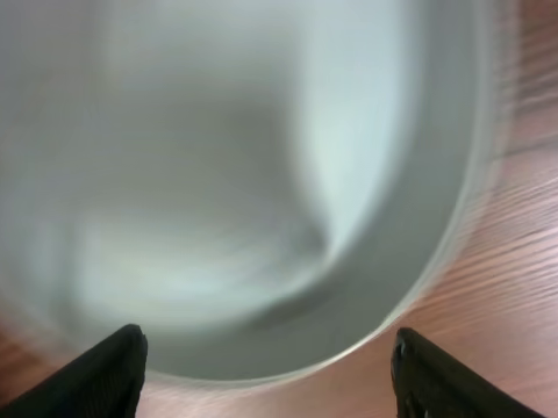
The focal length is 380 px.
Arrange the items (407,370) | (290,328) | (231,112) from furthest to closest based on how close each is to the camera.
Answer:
1. (290,328)
2. (231,112)
3. (407,370)

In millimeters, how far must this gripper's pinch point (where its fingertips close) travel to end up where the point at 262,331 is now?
49

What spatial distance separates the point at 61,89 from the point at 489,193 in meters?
0.138

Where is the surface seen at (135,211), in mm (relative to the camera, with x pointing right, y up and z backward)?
(-51, -1, -133)

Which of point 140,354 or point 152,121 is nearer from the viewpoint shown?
point 140,354

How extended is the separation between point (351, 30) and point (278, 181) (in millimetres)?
48

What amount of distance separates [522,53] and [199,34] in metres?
0.087

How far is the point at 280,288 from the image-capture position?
0.133 metres

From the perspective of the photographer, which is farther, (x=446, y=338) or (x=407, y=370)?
(x=446, y=338)

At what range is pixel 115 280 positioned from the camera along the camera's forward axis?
0.145 meters

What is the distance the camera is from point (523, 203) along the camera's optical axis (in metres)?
0.110

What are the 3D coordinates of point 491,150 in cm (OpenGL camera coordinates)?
(5.9, 1.6, -10.7)

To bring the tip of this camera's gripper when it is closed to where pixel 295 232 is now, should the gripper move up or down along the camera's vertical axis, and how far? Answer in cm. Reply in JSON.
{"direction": "up", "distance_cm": 2.7}

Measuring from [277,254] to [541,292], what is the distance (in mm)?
83

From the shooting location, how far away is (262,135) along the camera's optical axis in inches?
4.58

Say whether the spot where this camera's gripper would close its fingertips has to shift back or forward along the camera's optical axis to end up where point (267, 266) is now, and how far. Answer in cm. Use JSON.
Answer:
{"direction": "forward", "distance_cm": 3.6}

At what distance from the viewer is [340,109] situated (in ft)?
0.358

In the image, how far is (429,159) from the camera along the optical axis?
4.32 inches

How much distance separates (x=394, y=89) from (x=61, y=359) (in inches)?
7.19

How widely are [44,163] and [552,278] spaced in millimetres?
172

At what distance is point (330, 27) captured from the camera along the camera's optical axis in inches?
4.03

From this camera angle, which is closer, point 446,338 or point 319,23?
point 319,23

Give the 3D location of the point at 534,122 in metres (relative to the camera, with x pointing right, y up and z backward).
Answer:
(0.068, 0.023, -0.102)

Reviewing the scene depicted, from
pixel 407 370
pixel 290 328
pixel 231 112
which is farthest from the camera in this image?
pixel 290 328

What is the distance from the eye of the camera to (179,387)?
0.163m

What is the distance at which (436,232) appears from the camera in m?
0.118

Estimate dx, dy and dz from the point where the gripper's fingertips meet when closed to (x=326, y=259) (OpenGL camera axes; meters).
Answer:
(0.019, 0.018, -0.031)
